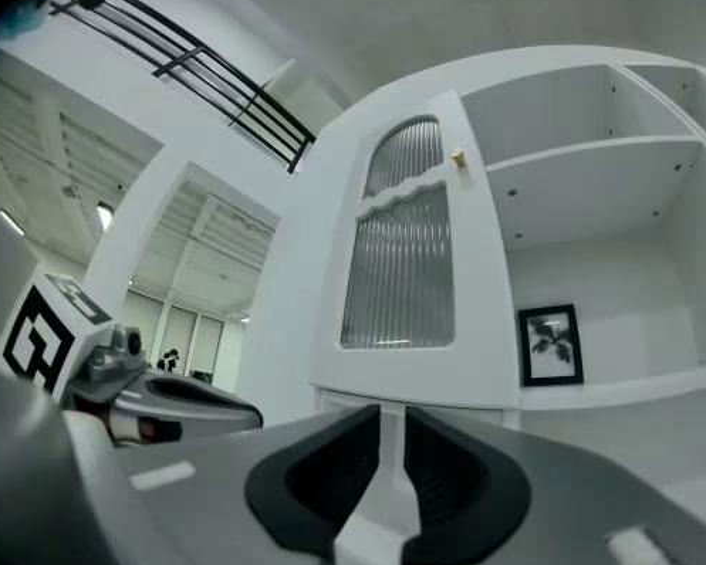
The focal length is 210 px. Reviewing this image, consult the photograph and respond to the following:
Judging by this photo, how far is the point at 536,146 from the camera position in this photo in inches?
16.33

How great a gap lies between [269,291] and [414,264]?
3.836 feet

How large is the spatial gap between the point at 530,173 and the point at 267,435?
0.404m

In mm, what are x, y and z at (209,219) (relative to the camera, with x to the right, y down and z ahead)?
(-1479, -659, 2040)

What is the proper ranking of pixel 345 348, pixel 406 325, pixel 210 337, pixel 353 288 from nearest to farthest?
pixel 406 325 < pixel 345 348 < pixel 353 288 < pixel 210 337

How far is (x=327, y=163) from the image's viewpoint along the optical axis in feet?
5.010

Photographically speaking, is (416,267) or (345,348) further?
(345,348)

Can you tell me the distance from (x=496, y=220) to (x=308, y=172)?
1.855 metres

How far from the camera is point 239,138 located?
4.761 feet

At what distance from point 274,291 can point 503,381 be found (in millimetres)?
1219

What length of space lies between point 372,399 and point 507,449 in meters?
0.218

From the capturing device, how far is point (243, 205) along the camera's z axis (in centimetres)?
157.2

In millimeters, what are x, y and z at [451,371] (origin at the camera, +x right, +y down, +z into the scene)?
(94, 86, 182)

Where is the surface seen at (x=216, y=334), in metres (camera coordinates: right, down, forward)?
(-4.010, 1.414, 5.770)

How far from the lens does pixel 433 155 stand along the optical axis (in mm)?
333

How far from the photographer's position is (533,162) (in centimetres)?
22.1

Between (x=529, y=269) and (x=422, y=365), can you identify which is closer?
(x=422, y=365)

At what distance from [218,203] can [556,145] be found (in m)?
2.184

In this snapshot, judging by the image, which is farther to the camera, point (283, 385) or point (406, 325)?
point (283, 385)

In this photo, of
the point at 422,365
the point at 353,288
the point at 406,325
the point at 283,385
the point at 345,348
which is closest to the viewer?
the point at 422,365

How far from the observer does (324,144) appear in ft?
6.192

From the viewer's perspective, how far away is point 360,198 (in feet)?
1.401

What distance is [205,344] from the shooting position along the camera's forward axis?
5492 mm
